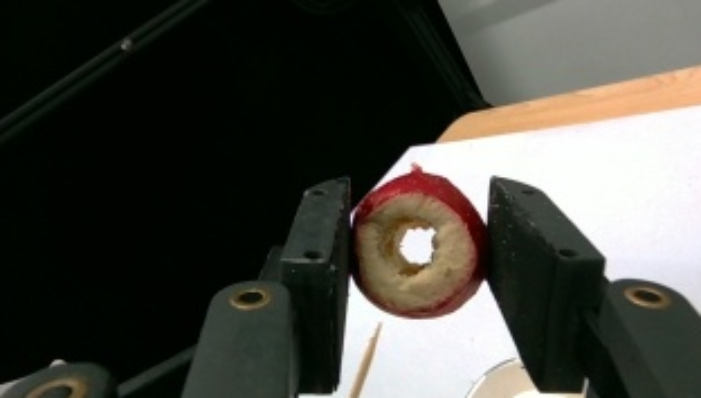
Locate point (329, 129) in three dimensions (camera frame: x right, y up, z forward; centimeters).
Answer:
(-5.9, 20.3, 142.4)

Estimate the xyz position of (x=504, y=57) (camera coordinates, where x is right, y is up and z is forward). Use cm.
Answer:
(54.8, 50.3, 169.2)

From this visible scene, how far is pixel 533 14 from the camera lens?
5.026 feet

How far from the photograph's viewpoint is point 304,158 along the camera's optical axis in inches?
54.63

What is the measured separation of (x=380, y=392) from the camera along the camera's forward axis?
13.01 inches

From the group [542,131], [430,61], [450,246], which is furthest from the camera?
[430,61]

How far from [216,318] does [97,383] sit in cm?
1.5

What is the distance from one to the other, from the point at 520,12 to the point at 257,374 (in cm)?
172.3

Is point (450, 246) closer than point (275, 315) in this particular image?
No

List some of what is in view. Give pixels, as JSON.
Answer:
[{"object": "red fruit ring", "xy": [419, 275]}]

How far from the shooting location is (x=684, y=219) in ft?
0.904

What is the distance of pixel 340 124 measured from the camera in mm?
1439

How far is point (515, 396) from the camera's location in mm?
256

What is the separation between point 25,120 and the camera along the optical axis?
104.6cm

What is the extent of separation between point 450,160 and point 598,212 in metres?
0.236

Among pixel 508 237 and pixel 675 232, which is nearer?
pixel 508 237

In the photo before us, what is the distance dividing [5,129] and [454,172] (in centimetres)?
97.0

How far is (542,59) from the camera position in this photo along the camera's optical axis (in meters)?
1.601
